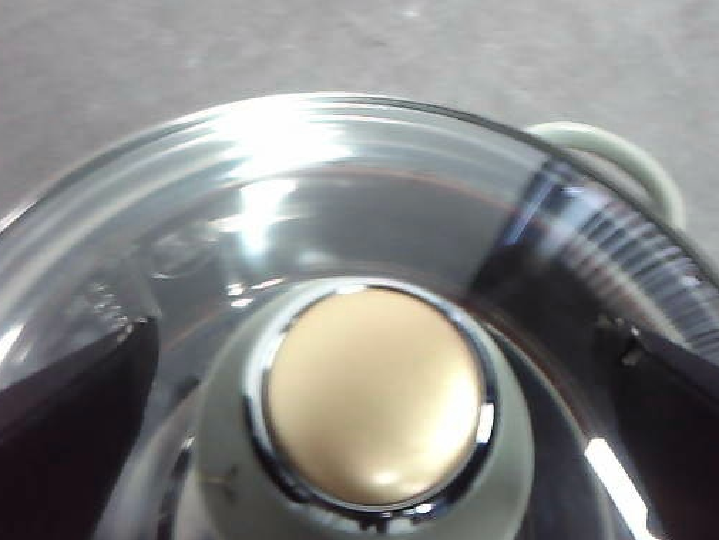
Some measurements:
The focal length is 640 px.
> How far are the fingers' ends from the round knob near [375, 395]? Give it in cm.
I estimate 1.5cm.
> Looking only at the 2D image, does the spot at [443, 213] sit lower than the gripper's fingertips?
No.
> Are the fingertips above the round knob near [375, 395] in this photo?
Yes.
